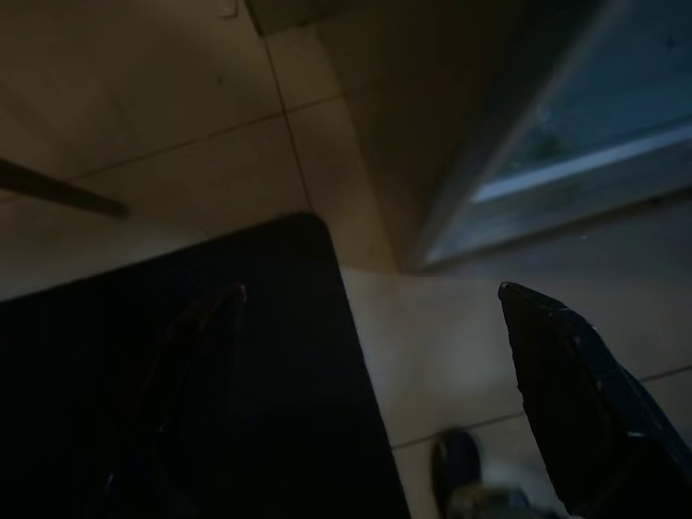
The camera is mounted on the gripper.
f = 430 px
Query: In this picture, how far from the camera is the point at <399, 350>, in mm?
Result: 652 mm
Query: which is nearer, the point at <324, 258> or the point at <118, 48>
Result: the point at <324, 258>
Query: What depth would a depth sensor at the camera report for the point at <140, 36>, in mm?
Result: 829 mm
